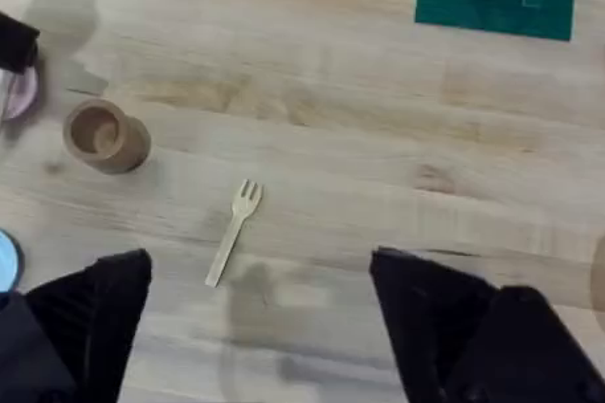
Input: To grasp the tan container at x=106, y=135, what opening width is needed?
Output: Probably around 5.6 centimetres.
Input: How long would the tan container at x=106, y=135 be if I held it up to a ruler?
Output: It comes to about 8.0 centimetres.
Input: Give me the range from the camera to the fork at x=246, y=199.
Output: Estimated at 48.0 centimetres.
